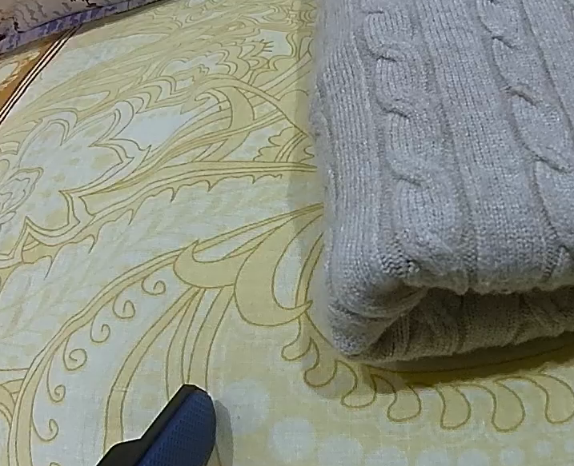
yellow patterned bedsheet in frame	YES
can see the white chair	NO
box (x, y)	no box in view
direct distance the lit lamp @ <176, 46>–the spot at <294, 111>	no lit lamp in this image
front-most of the spot at <381, 239>, the spot at <303, 245>	the spot at <381, 239>
